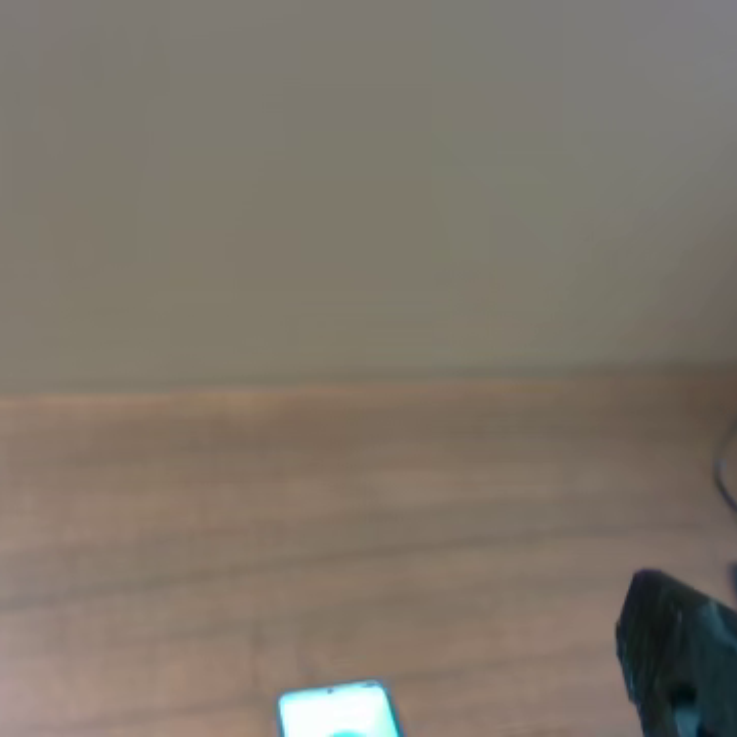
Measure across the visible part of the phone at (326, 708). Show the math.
Physical size ≈ 6.9 cm
Edge pixels: (279, 708), (392, 708)
Apparent size = 392 − 279 = 113 px
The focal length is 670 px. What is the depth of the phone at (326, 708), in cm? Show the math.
Distance = focal length × physical size / apparent size = 670 × 6.9 / 113 = 40.9 cm
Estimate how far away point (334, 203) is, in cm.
58.4
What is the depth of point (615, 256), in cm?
67.6
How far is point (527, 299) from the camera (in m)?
0.69
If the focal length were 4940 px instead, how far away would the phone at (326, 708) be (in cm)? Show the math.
Distance = focal length × physical size / apparent size = 4940 × 6.9 / 113 = 301.6 cm
